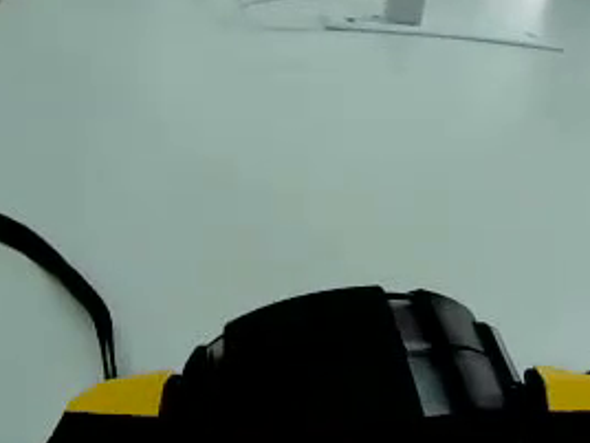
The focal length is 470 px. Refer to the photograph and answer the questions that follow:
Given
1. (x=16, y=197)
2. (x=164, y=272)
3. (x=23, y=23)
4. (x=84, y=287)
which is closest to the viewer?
(x=84, y=287)

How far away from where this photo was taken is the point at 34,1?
52.5 centimetres

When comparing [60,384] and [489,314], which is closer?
[60,384]

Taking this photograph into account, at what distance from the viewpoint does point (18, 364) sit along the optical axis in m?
0.169

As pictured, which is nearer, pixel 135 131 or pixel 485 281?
pixel 485 281

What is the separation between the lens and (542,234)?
0.789 feet

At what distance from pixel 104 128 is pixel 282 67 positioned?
0.529 ft

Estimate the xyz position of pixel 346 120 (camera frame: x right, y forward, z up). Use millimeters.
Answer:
(36, 322, 71)

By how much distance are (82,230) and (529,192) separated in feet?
0.869

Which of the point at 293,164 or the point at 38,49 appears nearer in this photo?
the point at 293,164

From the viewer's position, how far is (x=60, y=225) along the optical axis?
0.760ft

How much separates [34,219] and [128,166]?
0.224ft

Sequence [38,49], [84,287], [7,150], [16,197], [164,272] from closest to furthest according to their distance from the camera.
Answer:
1. [84,287]
2. [164,272]
3. [16,197]
4. [7,150]
5. [38,49]

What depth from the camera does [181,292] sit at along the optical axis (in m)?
0.207

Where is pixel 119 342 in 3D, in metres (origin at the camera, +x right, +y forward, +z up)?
(-0.075, 0.185, -0.052)

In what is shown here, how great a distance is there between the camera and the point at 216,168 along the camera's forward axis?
0.274 meters

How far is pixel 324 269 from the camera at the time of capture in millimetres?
221

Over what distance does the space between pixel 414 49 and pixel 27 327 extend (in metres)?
0.412

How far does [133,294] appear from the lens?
204 millimetres

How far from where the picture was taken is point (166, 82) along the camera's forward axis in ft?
1.155

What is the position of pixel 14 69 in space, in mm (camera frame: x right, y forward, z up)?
(-273, 368, 131)

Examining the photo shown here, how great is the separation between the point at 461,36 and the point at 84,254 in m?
0.457

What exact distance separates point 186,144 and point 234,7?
288 mm
